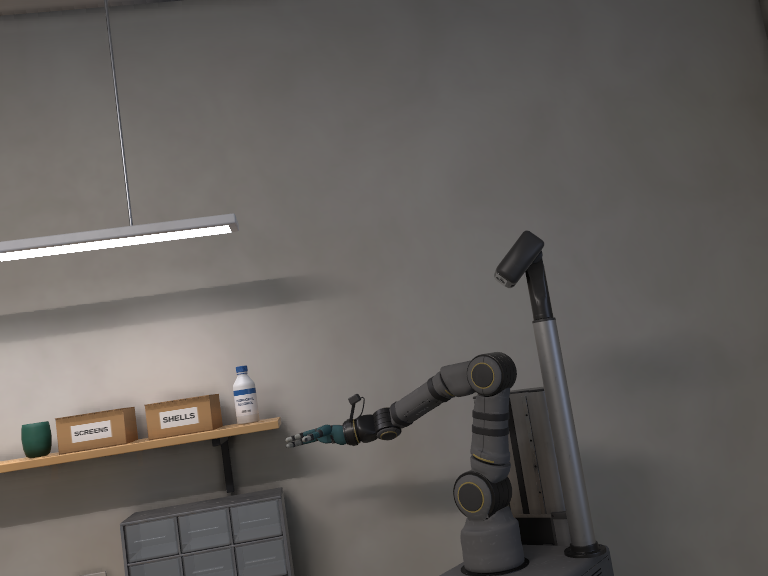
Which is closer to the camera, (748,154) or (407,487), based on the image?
(407,487)

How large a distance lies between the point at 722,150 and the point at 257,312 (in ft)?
5.05

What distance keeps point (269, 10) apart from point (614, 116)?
3.653 feet

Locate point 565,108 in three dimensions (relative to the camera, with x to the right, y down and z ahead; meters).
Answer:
(0.565, -0.559, 2.263)

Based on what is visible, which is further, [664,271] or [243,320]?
[664,271]

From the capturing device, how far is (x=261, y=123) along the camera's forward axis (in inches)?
84.52

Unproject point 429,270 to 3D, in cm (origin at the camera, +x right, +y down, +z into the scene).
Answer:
(13.4, -5.2, 214.5)

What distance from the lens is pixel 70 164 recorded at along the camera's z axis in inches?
81.41

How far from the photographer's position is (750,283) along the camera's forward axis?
225.4 cm

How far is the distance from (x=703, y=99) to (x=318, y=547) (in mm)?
1811

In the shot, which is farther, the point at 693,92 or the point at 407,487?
the point at 693,92

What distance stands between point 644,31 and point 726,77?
1.000ft

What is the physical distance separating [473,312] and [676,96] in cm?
96.8

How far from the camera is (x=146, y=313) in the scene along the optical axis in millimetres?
2036

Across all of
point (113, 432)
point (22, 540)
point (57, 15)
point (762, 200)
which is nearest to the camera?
point (113, 432)

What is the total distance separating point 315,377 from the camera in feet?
6.78

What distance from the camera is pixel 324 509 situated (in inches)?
79.52

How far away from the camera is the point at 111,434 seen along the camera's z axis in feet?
5.91

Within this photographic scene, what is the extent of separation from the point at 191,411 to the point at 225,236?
0.53 meters

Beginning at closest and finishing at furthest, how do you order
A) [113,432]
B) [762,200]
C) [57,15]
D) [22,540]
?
[113,432], [22,540], [57,15], [762,200]

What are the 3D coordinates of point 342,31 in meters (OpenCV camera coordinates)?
(-0.126, -0.782, 2.214)

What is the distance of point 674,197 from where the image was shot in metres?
2.26

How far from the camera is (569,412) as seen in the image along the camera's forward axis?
1592 millimetres
